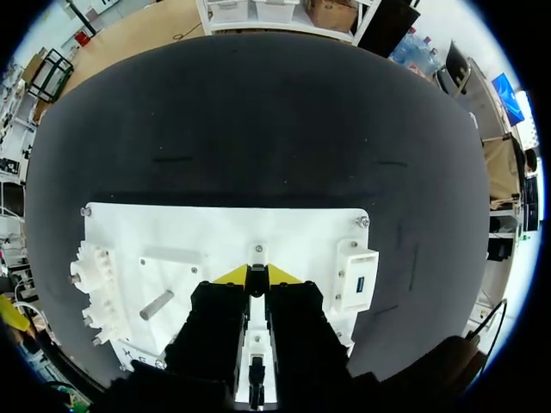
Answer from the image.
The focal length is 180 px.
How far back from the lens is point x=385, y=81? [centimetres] 15.6
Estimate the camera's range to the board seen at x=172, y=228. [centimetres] 13.3
